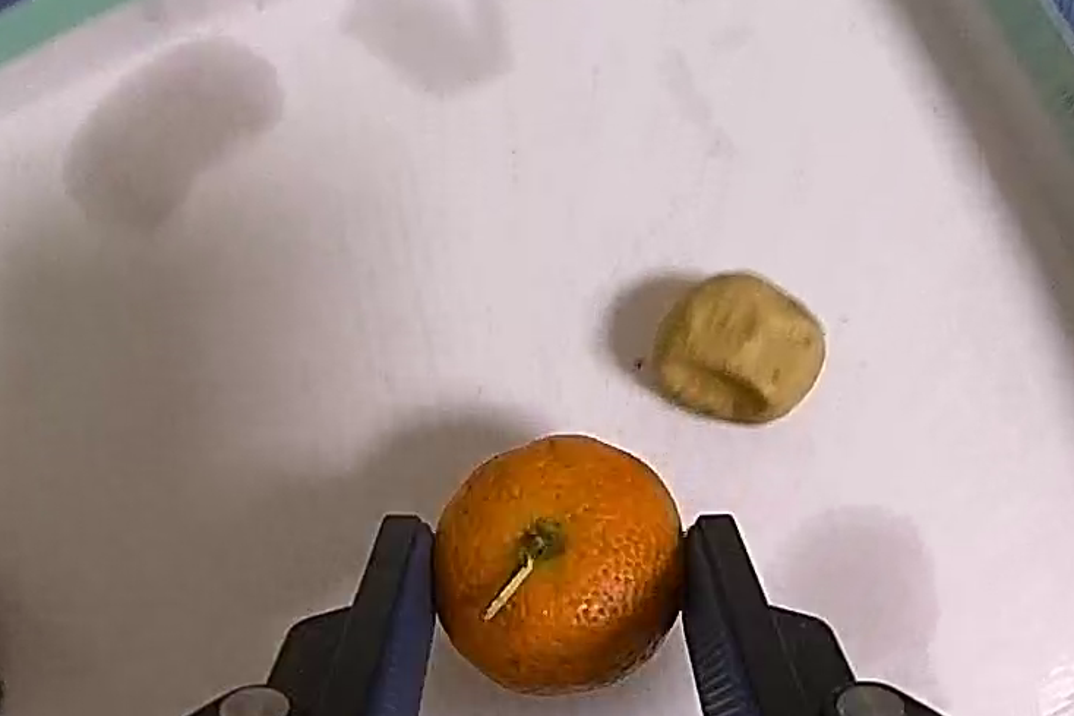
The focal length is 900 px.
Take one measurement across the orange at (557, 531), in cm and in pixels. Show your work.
Physical size ≈ 3.5 cm
Edges: (557, 437), (557, 691)
Size in the image = 691 − 437 = 254 px
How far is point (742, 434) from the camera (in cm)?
14.7
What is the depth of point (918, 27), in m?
0.168
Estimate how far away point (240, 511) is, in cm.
15.7
